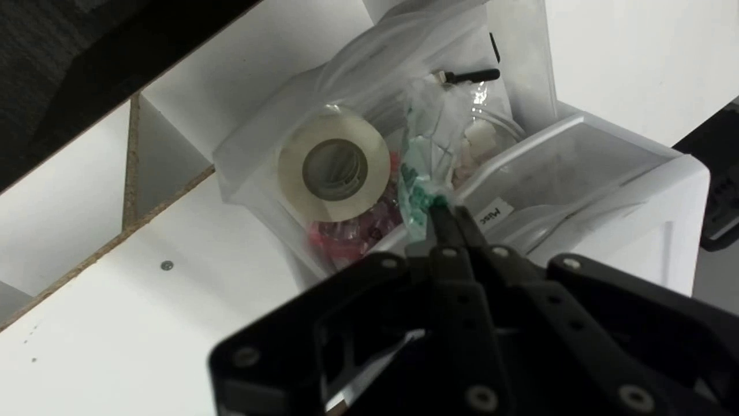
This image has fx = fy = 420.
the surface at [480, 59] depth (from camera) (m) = 0.223
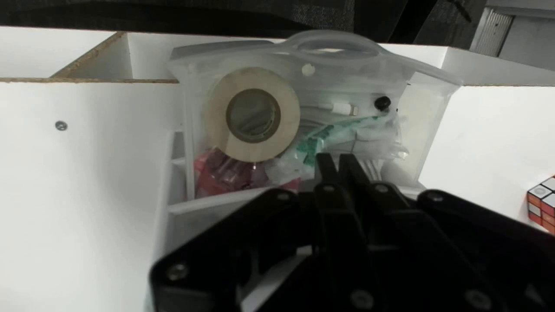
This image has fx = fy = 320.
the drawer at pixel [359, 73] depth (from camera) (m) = 0.195
